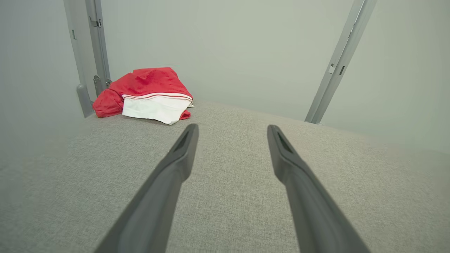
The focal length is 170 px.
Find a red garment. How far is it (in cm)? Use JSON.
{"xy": [147, 83], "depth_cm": 42.9}
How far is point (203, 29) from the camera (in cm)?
67.2
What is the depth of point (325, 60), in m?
0.66
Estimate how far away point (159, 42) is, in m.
0.72
